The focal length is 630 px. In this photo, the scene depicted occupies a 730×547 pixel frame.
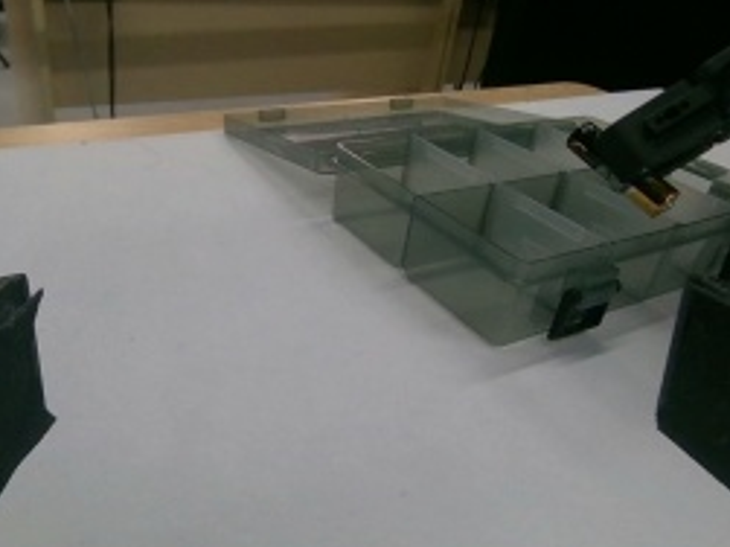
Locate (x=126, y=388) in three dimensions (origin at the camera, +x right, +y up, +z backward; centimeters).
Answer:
(-8.3, -4.0, -21.1)

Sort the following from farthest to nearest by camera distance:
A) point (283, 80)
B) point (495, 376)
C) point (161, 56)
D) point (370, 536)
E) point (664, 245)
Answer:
1. point (283, 80)
2. point (161, 56)
3. point (664, 245)
4. point (495, 376)
5. point (370, 536)

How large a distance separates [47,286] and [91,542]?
131mm

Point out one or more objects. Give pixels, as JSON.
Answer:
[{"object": "box", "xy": [481, 231]}]

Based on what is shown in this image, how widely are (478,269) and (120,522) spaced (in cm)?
16.2

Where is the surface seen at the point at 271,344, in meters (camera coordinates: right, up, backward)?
(-0.037, -0.028, -0.244)

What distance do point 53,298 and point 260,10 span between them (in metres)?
1.417

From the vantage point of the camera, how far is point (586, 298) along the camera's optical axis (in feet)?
0.876

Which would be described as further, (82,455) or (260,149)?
(260,149)

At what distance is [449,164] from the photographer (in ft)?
1.084

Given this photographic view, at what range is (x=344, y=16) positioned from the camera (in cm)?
159.7

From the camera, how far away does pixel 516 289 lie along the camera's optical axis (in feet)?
0.814

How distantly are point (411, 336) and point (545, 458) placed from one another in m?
0.071

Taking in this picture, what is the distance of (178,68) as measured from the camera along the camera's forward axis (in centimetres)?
150.4

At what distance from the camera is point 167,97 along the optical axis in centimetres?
152.7

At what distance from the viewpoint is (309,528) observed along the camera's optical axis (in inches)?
6.97

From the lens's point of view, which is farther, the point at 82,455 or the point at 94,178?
the point at 94,178

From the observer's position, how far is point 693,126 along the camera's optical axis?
266 millimetres
